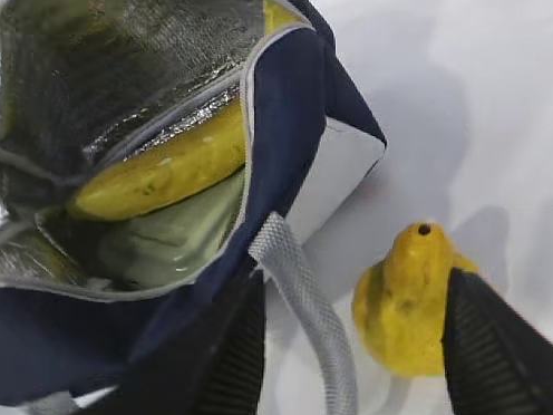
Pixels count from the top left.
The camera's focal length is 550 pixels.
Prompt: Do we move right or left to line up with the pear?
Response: right

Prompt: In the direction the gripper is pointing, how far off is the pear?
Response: around 12.3cm

